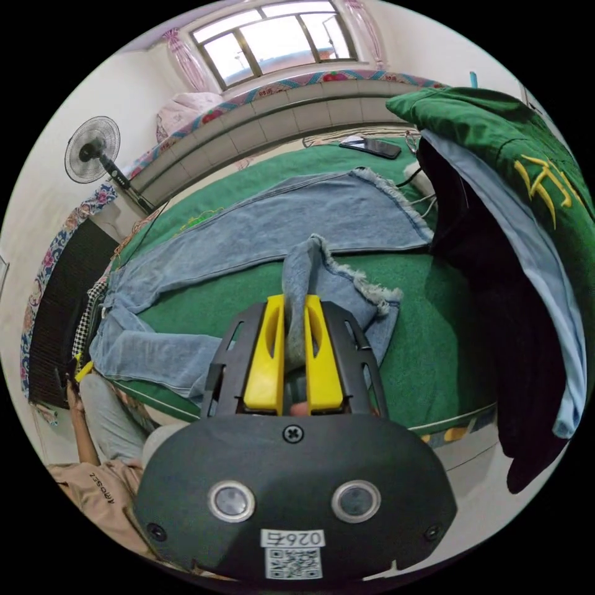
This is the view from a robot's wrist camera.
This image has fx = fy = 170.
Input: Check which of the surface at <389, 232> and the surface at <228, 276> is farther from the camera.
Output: The surface at <228, 276>.
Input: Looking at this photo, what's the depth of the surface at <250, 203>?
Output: About 18.7 inches.
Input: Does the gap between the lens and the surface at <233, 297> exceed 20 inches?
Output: Nope.
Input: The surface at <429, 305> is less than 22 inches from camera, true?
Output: Yep.
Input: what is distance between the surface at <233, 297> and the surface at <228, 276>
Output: About 2.4 inches.
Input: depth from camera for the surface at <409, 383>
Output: About 8.2 inches.
